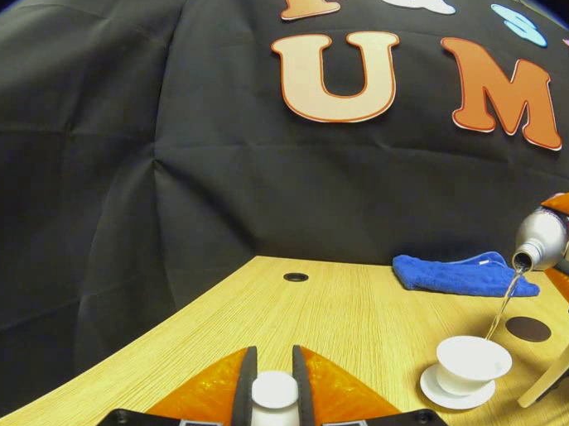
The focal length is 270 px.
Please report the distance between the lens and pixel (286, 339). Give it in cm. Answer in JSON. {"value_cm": 31.4}
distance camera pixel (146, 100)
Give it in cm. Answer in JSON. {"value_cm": 57.1}
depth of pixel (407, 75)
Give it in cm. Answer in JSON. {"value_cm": 52.8}
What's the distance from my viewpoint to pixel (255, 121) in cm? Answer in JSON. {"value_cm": 64.2}
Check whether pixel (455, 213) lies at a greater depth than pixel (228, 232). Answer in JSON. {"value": false}
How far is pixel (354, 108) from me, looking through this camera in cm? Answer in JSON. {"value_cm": 59.1}
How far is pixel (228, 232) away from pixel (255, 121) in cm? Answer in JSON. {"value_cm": 34.9}
